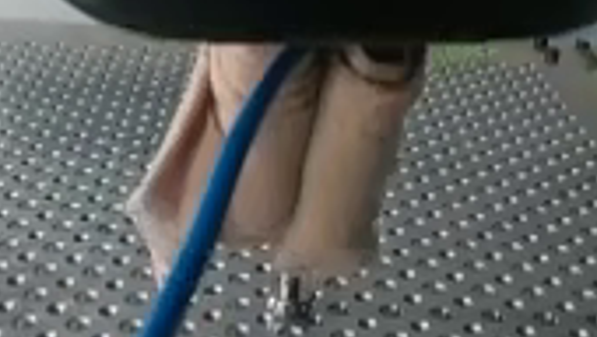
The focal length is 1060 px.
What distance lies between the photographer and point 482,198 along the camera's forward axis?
52.6 cm

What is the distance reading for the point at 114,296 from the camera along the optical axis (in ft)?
1.374

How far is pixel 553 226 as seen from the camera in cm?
50.0

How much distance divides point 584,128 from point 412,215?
0.172 meters

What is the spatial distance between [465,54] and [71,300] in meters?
0.412

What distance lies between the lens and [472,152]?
581 millimetres

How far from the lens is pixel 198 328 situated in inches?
15.78

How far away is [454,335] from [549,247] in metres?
0.094

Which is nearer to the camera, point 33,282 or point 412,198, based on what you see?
point 33,282

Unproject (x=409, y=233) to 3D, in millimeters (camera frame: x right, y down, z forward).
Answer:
(50, 29, 486)

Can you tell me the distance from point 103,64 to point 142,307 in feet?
1.001

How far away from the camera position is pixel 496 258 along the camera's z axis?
47.0 cm

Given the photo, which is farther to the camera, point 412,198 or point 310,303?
point 412,198

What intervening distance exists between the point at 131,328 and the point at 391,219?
0.491 feet

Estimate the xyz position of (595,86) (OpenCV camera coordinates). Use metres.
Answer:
(0.189, -0.053, 0.696)

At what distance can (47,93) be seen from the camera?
2.074 ft

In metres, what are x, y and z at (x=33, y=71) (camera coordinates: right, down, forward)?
(-0.168, -0.061, 0.667)

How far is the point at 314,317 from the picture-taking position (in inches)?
16.31

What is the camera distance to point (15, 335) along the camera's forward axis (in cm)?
39.0

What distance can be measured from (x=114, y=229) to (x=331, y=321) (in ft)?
0.388
